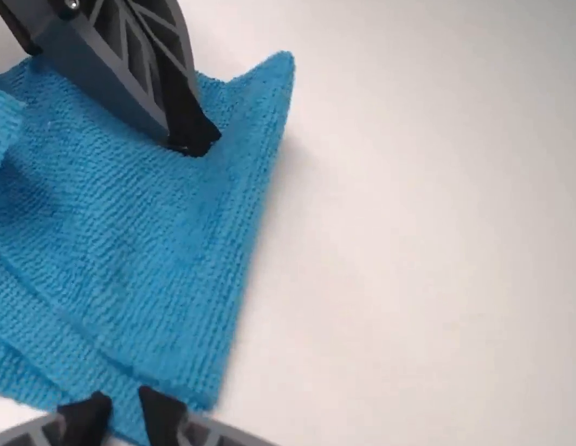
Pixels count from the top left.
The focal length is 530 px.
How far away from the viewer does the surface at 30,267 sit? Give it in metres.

Depth: 0.133 metres.

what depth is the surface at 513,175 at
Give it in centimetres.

That's 25.7 centimetres.

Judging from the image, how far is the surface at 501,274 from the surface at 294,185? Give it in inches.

approx 3.1 inches

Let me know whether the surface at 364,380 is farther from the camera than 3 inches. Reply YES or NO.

YES

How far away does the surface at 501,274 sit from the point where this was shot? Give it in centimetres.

Around 20.3 centimetres.

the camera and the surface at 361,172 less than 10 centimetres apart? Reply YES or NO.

NO

